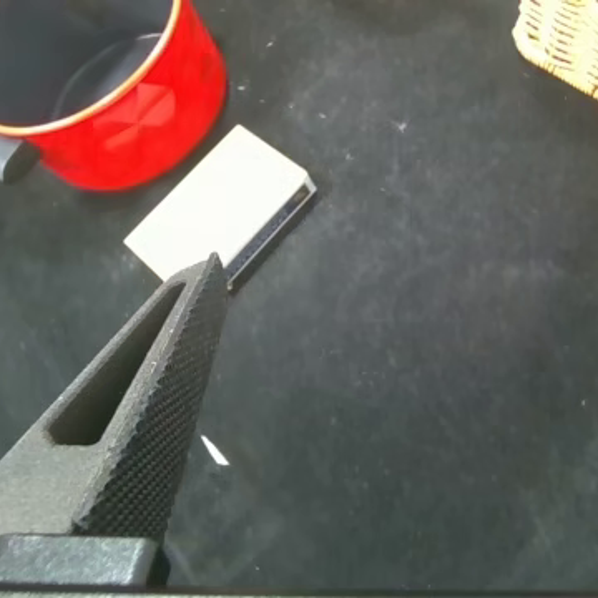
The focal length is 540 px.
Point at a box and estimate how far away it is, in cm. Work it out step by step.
Pixel: (221, 203)
Edges: (163, 279), (283, 155)
Size in the image = sqrt((283 - 163)**2 + (279 - 155)**2) = 173 px
Physical size ~ 9.6 cm
Depth = focal length * physical size / size in the image = 540 * 9.6 / 173 = 30.0 cm
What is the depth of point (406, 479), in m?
0.247
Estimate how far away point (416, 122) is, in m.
0.313
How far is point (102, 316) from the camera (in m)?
0.312
